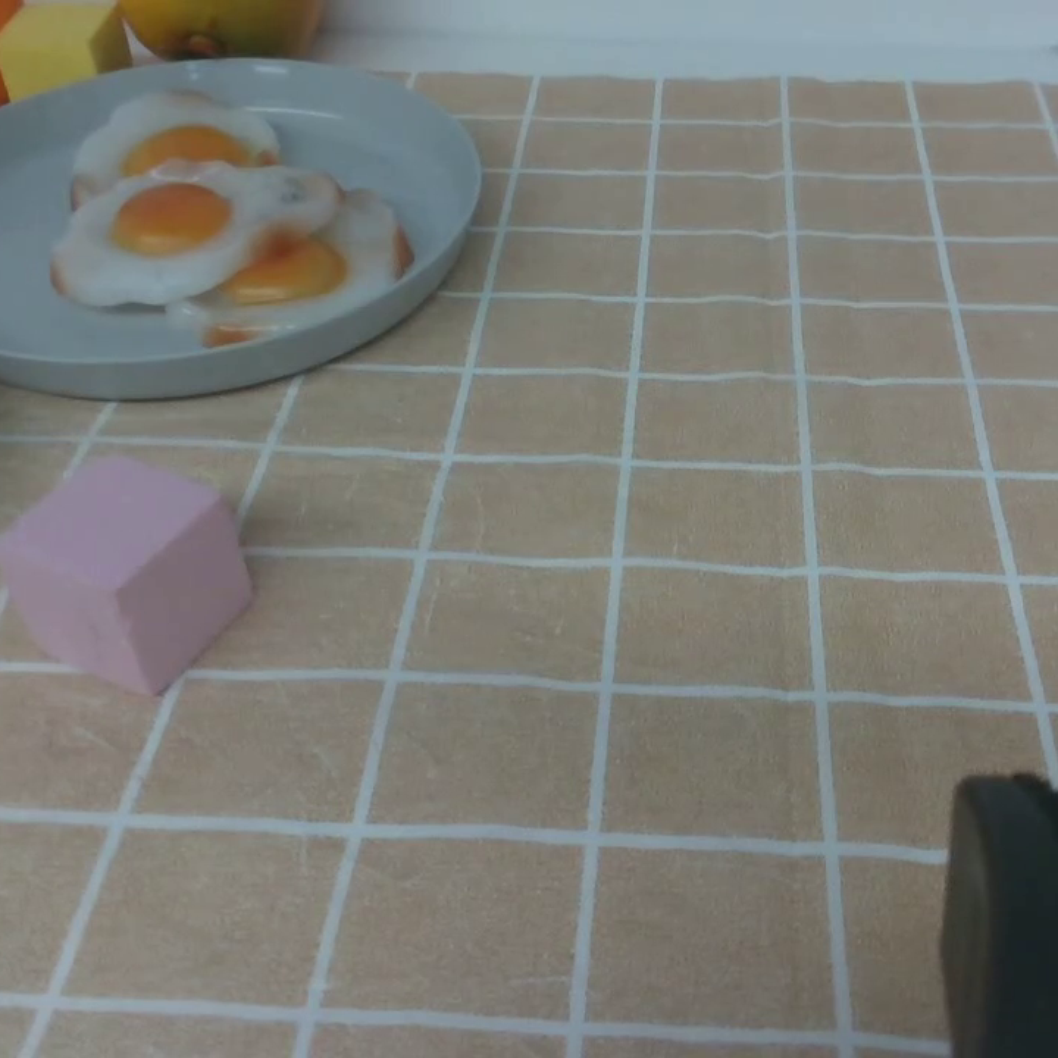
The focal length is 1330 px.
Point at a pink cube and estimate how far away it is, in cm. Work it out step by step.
Position in the image: (116, 556)
Edges: (45, 650), (207, 488)
Size in pixels = sqrt((207 - 45)**2 + (650 - 488)**2) = 229 px
Real size ~ 5.2 cm
Depth = focal length * real size / size in pixels = 1330 * 5.2 / 229 = 30.2 cm
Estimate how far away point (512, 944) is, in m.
0.25
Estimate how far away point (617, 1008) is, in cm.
24.1
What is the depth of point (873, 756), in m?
0.28
